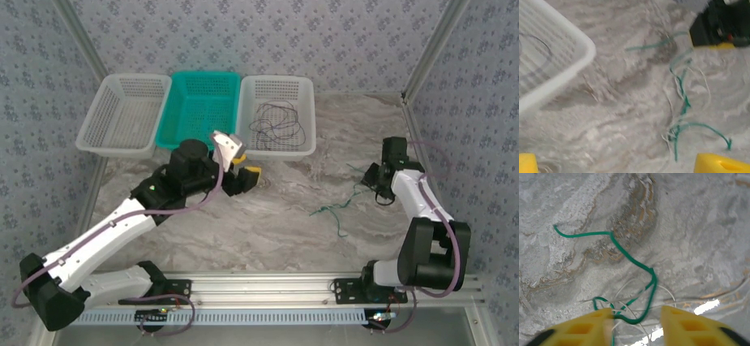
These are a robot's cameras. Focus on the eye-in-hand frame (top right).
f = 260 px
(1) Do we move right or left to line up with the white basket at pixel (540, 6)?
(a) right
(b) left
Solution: b
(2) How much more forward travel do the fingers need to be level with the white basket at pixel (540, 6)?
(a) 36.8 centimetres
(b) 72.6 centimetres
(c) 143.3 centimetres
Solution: a
